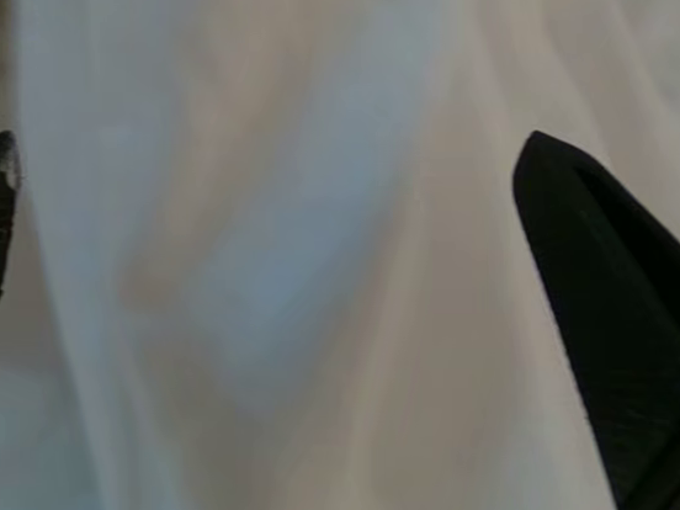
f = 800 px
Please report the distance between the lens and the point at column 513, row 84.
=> 0.264 m
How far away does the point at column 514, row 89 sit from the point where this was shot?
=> 0.264 m
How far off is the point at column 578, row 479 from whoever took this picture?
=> 0.262 m
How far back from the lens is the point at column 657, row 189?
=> 0.279 m
